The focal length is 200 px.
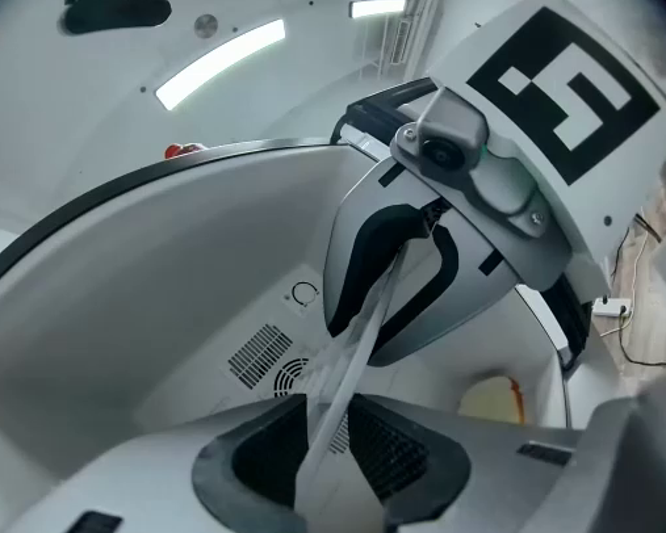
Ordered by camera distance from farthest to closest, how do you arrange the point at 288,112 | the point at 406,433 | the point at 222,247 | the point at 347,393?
the point at 288,112, the point at 222,247, the point at 347,393, the point at 406,433

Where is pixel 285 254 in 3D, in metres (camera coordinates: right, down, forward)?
(-0.065, -0.018, 0.271)

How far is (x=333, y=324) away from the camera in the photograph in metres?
0.133

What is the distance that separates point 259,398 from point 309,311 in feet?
0.472

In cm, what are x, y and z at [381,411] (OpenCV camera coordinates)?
(1.9, 5.4, 6.2)

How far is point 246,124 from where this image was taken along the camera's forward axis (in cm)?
219.3

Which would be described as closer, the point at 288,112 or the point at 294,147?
the point at 294,147

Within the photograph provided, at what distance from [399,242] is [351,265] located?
0.039 metres

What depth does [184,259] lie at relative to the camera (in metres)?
0.117

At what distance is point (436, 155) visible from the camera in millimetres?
93

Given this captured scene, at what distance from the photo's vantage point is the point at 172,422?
0.139 metres

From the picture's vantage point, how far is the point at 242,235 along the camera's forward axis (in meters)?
0.161

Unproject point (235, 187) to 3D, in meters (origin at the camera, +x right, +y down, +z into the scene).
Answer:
(-0.064, -0.055, 0.122)

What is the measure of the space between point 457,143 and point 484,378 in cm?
37.2

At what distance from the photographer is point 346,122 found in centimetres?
22.0

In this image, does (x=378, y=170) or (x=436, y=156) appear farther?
(x=378, y=170)

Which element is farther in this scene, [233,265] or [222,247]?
[233,265]

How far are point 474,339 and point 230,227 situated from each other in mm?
344

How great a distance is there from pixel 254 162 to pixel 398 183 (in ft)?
0.316

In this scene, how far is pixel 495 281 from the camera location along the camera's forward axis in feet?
0.329

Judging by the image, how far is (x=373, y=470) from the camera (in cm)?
5.4

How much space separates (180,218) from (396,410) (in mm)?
144

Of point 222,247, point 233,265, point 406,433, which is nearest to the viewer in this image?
point 406,433
